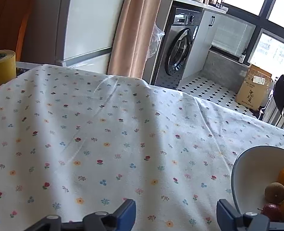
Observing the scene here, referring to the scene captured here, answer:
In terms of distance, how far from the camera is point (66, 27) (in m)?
0.784

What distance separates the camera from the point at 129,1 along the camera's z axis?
0.981 metres

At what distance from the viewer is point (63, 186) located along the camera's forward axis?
19.3 centimetres

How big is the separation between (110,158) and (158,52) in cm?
140.4

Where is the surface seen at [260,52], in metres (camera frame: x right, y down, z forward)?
(1.380, -0.819, 2.346)

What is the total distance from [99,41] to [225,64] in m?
1.946

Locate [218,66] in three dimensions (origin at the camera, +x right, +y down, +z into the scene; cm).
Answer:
(91.0, -62.1, 257.4)

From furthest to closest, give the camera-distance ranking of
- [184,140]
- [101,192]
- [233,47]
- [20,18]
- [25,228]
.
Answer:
[233,47]
[20,18]
[184,140]
[101,192]
[25,228]

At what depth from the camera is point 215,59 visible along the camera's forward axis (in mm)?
2560

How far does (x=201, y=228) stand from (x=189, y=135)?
0.149 metres

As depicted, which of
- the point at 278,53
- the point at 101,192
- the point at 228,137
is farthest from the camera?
the point at 278,53

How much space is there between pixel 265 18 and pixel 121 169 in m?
2.663

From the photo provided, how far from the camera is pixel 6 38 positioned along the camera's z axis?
2.496 ft

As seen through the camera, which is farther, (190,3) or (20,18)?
(190,3)

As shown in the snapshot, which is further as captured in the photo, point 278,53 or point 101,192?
point 278,53

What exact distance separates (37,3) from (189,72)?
5.995 feet

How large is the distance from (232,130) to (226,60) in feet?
7.884

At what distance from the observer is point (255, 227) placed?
7.3cm

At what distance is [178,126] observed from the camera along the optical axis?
32.8 cm

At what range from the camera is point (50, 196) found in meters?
0.177

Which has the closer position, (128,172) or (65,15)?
(128,172)

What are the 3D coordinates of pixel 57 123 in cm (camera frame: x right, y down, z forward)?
(-11.2, 0.8, 28.0)

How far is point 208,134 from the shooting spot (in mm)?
325
